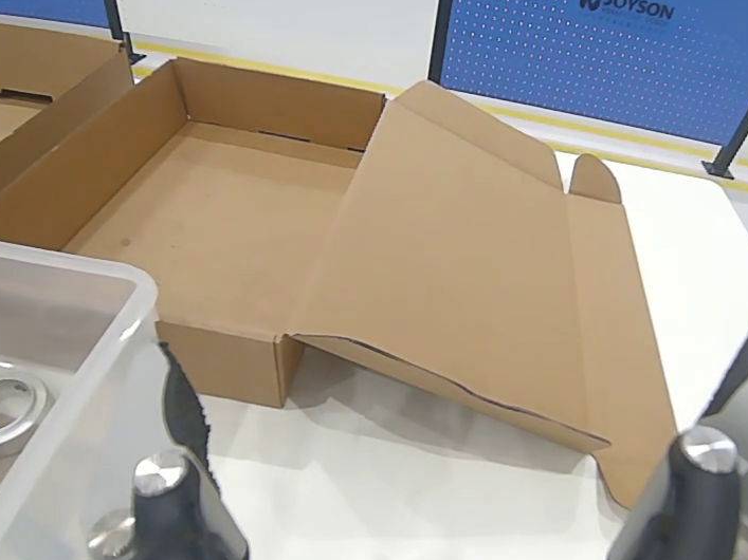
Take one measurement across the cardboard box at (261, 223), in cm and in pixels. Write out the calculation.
True size ≈ 48.0 cm
Endpoints: (36, 164), (651, 326)
Apparent size = √((651 − 36)² + (326 − 164)²) = 636 px
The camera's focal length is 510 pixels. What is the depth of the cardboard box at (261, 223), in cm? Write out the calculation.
Distance from the camera = focal length × true size ÷ apparent size = 510 × 48.0 ÷ 636 = 38.5 cm
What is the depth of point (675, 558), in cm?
6.9
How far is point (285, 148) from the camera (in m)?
0.512
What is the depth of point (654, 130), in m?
2.438
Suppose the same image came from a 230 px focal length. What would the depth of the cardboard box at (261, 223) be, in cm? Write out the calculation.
Distance from the camera = focal length × true size ÷ apparent size = 230 × 48.0 ÷ 636 = 17.4 cm
